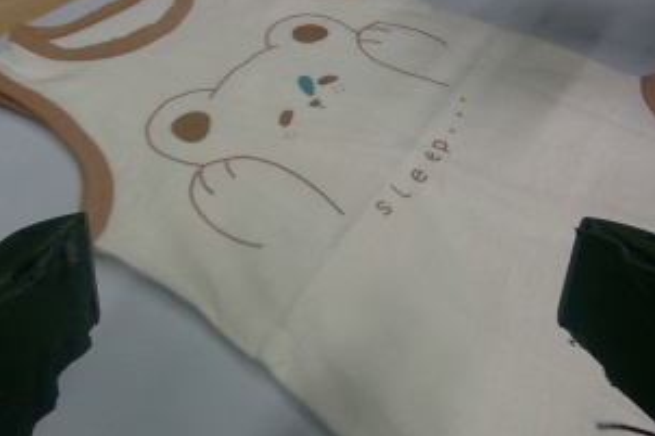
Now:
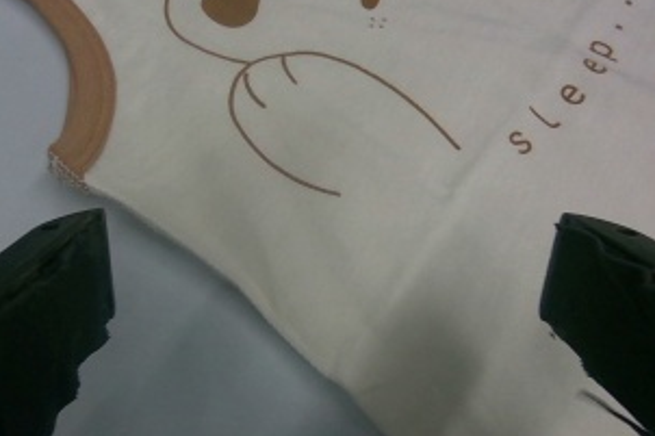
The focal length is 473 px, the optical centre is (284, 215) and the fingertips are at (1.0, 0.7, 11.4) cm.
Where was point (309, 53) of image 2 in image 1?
[243, 157]
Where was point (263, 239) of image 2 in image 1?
[212, 277]
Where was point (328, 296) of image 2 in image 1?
[254, 309]
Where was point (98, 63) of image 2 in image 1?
[101, 170]
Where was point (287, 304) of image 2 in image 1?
[228, 315]
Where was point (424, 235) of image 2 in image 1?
[317, 269]
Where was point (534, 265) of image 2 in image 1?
[390, 286]
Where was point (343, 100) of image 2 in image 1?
[266, 187]
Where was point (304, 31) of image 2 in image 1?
[240, 143]
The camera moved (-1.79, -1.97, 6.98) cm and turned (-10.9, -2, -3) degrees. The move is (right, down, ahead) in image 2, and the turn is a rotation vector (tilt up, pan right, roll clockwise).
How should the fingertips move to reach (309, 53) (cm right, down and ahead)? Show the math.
Same point in image 1: (243, 157)
Lens distortion: small
Without the rotation = (243, 157) rotated by (10.9, 2, 3) degrees = (264, 61)
Disparity in x = 264 − 309 = -45 px
Pixels from centre = 264 − 284 = -20 px
Depth = (focal length × move right − pixels from centre × move ahead) / disparity = (473 × (-1.79) − (-20) × 6.98) / (-45) = (-846.67 − (-139.6)) / (-45) = -707.07 / (-45) = 15.7 cm
Right of the camera = (x − centre x) × depth / focal length = (309 − 284) × 15.7 / 473 = 0.8 cm
Down from the camera = (y − centre y) × depth / focal length = (53 − 215) × 15.7 / 473 = -5.4 cm
Offset = (right, down, depth) − fingertips = (0.8, -5.4, 15.7) − (1.0, 0.7, 11.4) = (-0.2, -6.1, 4.3) cm
Between the fingers? no
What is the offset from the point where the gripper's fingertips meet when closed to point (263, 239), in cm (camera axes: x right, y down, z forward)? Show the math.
Same point in image 1: (212, 277)
Lens distortion: small
Without the rotation = (212, 277) rotated by (10.9, 2, 3) degrees = (228, 183)
Disparity in y = 183 − 239 = -56 px
Pixels from centre = 183 − 215 = -32 px
Depth = (focal length × move down − pixels from centre × move ahead) / disparity = (473 × (-1.97) − (-32) × 6.98) / (-56) = (-931.81 − (-223.36)) / (-56) = -708.45 / (-56) = 12.7 cm
Right of the camera = (x − centre x) × depth / focal length = (263 − 284) × 12.7 / 473 = -0.6 cm
Down from the camera = (y − centre y) × depth / focal length = (239 − 215) × 12.7 / 473 = 0.6 cm
Offset = (right, down, depth) − fingertips = (-0.6, 0.6, 12.7) − (1.0, 0.7, 11.4) = (-1.6, -0.1, 1.3) cm
Between the fingers? maybe
